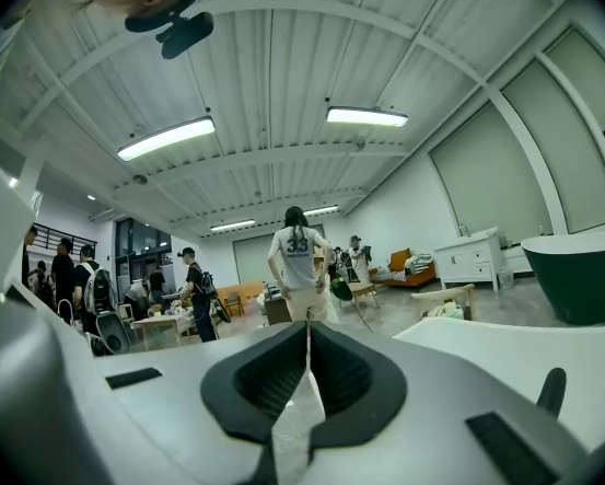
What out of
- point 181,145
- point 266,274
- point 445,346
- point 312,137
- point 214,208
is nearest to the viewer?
point 445,346

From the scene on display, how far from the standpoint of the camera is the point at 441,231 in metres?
2.657

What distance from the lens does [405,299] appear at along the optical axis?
2.659 meters

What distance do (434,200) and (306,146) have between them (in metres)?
2.667

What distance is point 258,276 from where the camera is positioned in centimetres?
498.3

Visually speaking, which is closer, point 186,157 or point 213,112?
point 213,112

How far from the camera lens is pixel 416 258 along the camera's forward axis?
287.1 centimetres

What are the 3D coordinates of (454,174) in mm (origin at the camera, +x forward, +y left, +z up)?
(2161, -2691, 1208)

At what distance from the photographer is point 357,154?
2.625m

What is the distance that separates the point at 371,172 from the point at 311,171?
5.503 feet

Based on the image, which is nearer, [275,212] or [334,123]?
[334,123]

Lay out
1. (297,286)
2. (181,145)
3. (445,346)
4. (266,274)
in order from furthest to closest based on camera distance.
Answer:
(266,274), (181,145), (297,286), (445,346)

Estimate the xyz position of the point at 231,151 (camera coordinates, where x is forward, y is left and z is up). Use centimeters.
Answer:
(221.7, 108.4, 136.6)

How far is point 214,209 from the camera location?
3898mm

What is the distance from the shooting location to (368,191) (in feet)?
14.722

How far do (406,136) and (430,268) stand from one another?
2.682 metres

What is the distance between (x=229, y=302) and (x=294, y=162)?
458.1 centimetres

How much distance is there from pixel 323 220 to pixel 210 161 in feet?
11.679

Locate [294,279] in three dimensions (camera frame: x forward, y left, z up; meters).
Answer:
(1.224, 0.058, -0.279)

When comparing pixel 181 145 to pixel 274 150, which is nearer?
pixel 181 145

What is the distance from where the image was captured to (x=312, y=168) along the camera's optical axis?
319.8 centimetres

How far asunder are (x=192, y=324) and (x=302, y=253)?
2.084m

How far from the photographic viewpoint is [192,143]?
1.825 meters
